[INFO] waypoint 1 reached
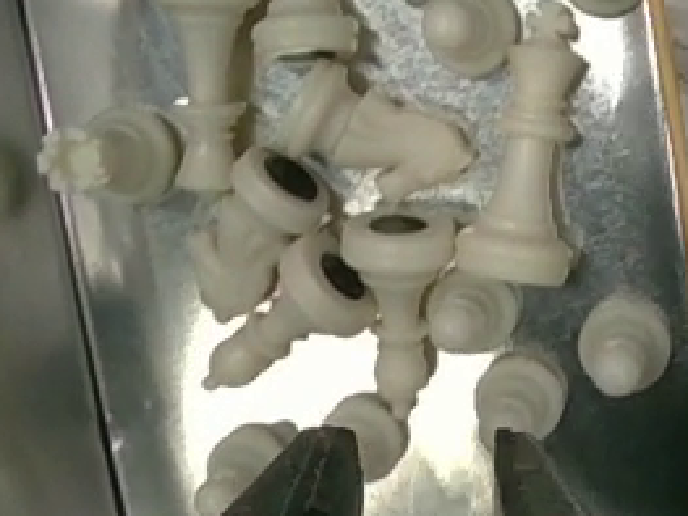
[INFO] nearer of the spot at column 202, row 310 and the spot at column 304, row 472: The spot at column 304, row 472.
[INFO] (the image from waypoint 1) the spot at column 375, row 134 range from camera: 7.6 inches.
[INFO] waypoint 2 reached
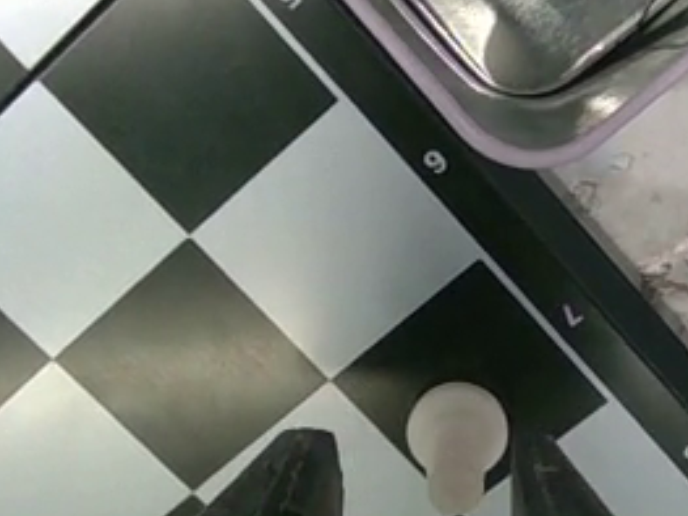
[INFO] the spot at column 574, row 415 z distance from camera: 7.0 inches.
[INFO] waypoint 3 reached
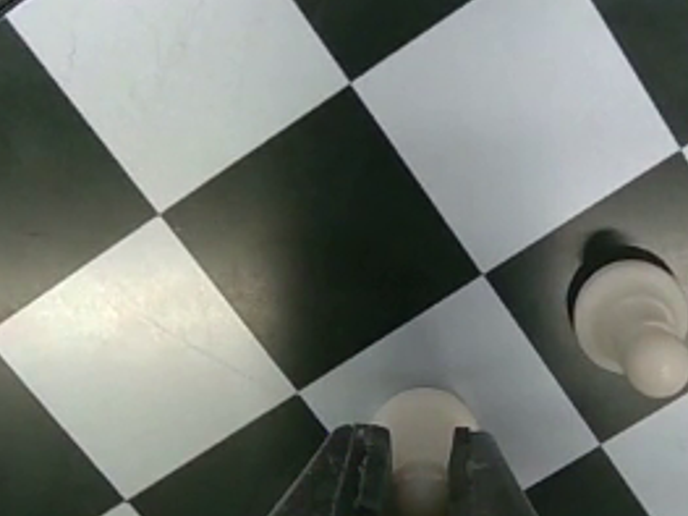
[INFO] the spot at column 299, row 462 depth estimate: 6.6 inches.
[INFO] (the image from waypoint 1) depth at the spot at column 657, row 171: 7.4 inches.
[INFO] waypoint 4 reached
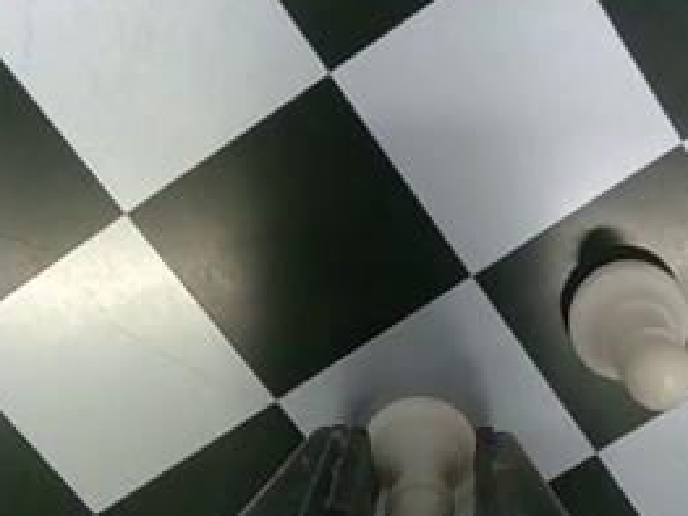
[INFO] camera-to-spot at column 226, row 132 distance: 5.6 inches.
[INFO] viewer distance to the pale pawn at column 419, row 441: 5.9 inches.
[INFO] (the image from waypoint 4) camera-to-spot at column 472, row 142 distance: 5.6 inches.
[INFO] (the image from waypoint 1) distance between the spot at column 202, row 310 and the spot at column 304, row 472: 3.8 inches.
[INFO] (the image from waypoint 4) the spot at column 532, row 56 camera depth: 5.4 inches.
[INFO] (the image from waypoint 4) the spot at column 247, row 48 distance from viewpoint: 5.5 inches.
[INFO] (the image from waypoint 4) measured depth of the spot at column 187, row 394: 6.1 inches.
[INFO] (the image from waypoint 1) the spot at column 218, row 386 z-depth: 8.4 inches.
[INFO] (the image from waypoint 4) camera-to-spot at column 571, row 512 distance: 6.2 inches.
